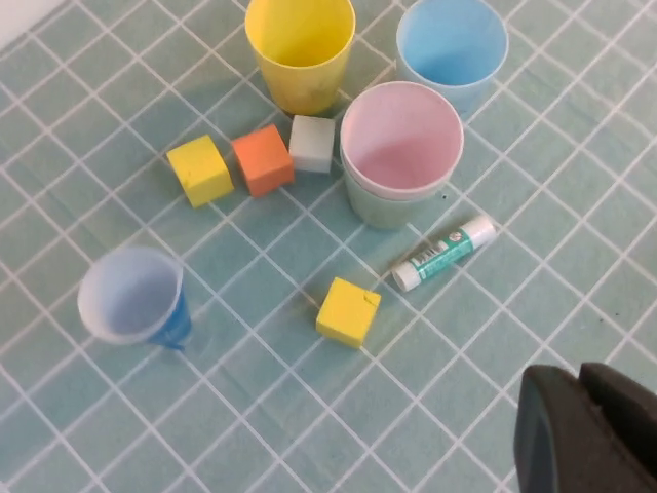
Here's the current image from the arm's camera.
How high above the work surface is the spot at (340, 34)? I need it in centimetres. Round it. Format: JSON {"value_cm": 6}
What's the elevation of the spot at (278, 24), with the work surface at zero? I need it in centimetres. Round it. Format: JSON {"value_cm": 6}
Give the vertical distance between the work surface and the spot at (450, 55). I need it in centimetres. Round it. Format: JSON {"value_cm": 5}
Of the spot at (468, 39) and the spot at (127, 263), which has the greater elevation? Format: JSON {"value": "spot at (127, 263)"}
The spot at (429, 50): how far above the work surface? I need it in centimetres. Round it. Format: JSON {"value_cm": 5}
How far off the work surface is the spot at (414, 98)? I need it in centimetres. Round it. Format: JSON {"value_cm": 10}
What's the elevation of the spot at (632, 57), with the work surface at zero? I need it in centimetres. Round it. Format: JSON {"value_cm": 0}
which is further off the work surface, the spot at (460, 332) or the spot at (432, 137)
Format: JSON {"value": "spot at (432, 137)"}
